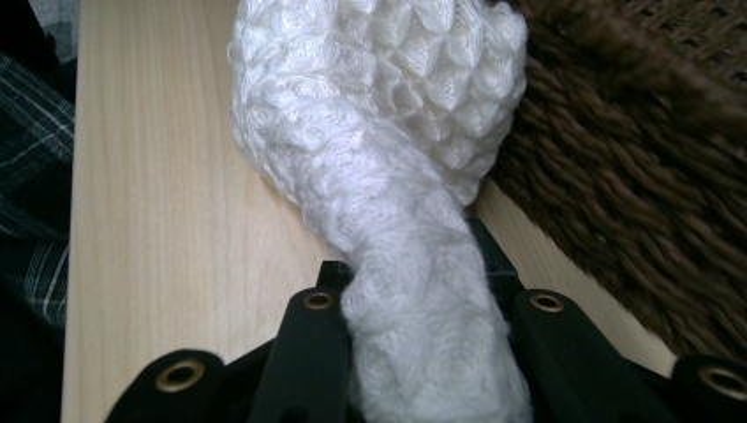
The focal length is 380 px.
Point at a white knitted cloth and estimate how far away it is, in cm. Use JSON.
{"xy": [379, 83], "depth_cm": 8.9}
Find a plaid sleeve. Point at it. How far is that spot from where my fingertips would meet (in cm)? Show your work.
Where the fingertips would meet: pixel (403, 233), depth ≈ 11.2 cm
Plaid sleeve: pixel (37, 113), depth ≈ 18.8 cm
Forward = object depth - fingertip depth = 18.8 - 11.2 = 7.6 cm
Right of the fingertips ≈ -17.4 cm
Down from the fingertips ≈ -5.5 cm
Distance = sqrt(forward^2 + right^2 + down^2) = sqrt(7.6^2 + (-17.4)^2 + (-5.5)^2) = 19.8 cm
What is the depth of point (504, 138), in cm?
11.9
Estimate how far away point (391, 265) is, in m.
0.07
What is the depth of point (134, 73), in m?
0.17
